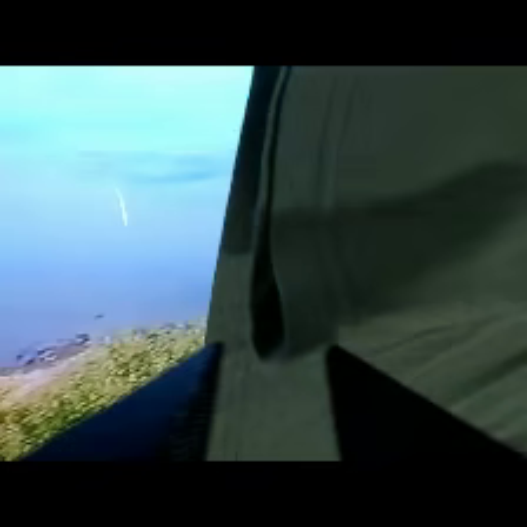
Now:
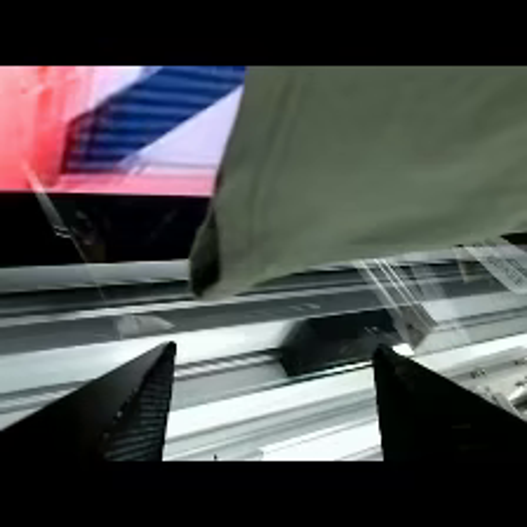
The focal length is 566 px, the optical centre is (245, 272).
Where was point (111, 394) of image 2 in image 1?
on the gripper
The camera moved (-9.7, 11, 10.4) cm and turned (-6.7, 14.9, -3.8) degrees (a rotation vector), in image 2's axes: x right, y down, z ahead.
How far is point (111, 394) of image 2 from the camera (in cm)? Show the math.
Same point in image 1: it moves with the camera, so can't triangulate
Depth ≈ 8.8 cm
